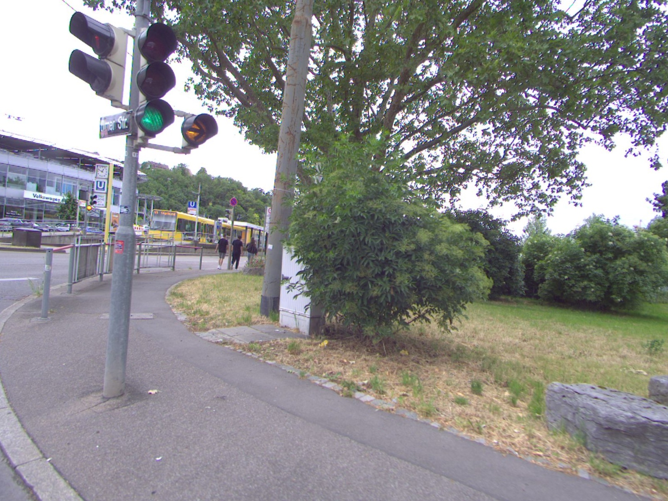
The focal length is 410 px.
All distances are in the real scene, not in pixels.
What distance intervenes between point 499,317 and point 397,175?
25.7 ft

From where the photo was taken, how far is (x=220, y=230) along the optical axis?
40.2 metres

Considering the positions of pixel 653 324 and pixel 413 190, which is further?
pixel 653 324

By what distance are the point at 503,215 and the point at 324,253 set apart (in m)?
17.0

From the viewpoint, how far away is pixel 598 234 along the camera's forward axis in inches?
715

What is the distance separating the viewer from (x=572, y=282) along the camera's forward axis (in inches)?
690

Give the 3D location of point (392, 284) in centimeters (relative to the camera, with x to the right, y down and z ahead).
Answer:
(72, 40, 507)

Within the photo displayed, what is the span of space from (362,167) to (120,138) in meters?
3.16

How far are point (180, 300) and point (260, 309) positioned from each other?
201cm

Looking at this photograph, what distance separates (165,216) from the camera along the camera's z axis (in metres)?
37.2

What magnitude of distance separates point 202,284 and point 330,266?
23.5ft

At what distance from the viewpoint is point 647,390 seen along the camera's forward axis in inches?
205

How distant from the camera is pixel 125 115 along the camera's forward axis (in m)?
3.53

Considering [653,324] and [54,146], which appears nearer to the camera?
[653,324]

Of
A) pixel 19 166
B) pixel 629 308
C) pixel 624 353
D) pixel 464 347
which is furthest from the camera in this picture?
pixel 19 166

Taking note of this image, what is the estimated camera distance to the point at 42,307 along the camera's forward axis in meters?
6.95

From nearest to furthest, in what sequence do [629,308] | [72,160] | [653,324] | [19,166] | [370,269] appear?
[370,269] → [653,324] → [629,308] → [19,166] → [72,160]

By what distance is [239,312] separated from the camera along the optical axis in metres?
7.59

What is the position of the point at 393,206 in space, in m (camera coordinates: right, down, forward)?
(0.70, -0.50, 4.88)

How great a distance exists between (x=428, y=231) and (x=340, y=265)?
1.20 meters

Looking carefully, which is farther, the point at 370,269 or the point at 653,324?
the point at 653,324

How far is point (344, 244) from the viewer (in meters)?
4.78

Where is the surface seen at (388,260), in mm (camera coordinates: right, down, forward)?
(649, 119, 4822)
